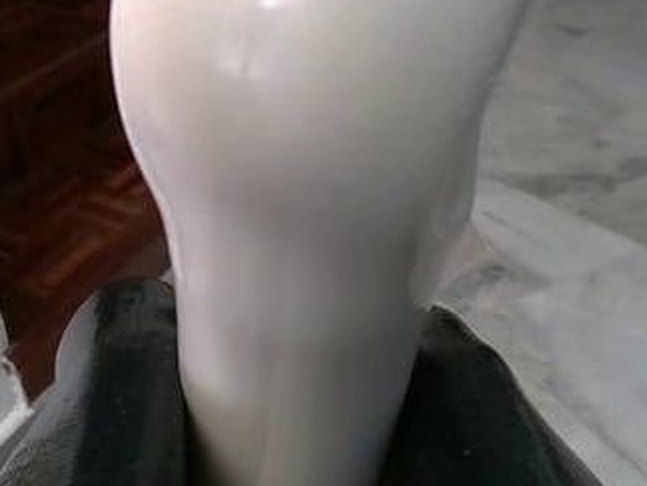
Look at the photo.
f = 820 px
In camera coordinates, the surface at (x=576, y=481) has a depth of 6.6 cm.
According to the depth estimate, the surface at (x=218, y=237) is 6.1 cm from the camera.
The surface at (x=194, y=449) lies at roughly 7.4 cm from the camera.
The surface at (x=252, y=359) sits 6.5 cm from the camera.
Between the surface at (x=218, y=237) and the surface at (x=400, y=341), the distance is 1.8 cm.
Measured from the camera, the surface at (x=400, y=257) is 6.3 cm away.
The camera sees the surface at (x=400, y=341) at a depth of 6.8 cm.
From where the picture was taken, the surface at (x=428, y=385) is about 7.3 cm away.
